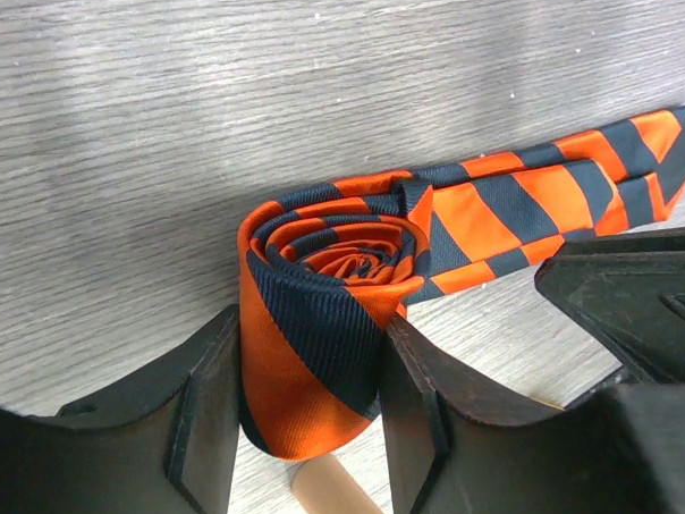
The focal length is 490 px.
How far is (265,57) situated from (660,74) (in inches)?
9.26

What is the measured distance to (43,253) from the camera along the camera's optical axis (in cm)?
12.3

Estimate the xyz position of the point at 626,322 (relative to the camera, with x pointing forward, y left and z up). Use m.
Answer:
(0.157, -0.089, -0.021)

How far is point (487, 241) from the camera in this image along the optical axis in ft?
0.693

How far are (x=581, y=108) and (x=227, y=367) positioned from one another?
0.211 meters

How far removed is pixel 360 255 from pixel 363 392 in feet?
0.133

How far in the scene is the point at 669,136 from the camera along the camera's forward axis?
0.909 ft

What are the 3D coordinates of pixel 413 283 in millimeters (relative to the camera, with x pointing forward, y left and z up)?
(133, -19, -7)

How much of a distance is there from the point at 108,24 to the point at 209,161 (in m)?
0.043

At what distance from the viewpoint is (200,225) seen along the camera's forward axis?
0.480ft

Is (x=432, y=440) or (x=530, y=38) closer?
(x=432, y=440)

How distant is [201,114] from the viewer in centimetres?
13.6

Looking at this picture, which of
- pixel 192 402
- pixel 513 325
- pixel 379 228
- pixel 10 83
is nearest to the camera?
pixel 192 402

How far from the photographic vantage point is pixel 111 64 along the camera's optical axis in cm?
11.9

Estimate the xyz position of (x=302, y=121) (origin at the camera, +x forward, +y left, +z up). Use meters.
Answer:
(0.155, 0.013, 0.043)

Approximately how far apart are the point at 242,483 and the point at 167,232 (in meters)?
0.109

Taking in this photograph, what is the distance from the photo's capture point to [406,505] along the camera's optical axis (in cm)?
10.2

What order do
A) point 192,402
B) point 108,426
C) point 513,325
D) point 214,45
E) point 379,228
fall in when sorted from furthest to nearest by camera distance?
point 513,325
point 379,228
point 214,45
point 192,402
point 108,426

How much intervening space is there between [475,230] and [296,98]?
97 millimetres

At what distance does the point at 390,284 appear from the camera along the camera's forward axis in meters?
0.129

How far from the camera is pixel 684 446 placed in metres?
0.033

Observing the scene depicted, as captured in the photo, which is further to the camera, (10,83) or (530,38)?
(530,38)

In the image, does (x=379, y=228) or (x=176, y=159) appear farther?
(x=379, y=228)
